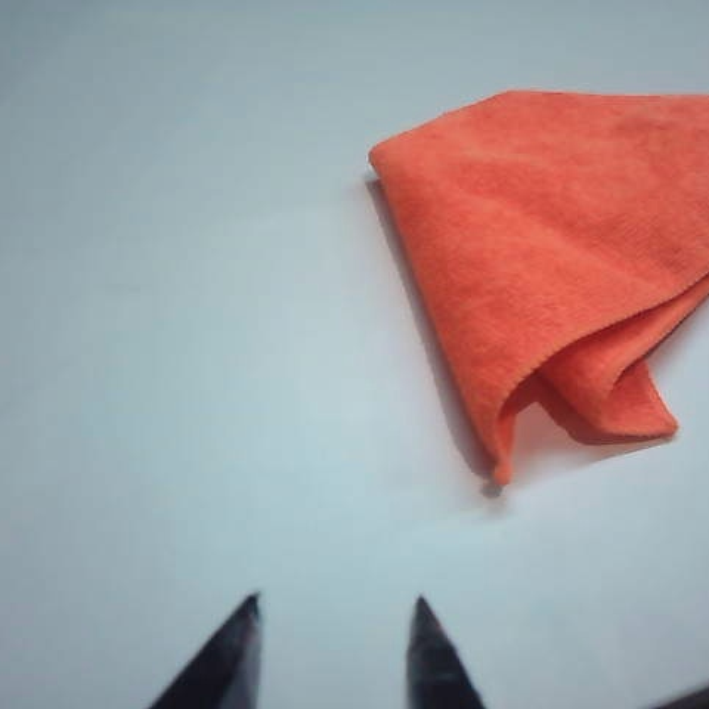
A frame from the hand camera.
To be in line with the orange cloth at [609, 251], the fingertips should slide 8.4 cm right.
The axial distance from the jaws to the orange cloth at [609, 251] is 17.0 cm.
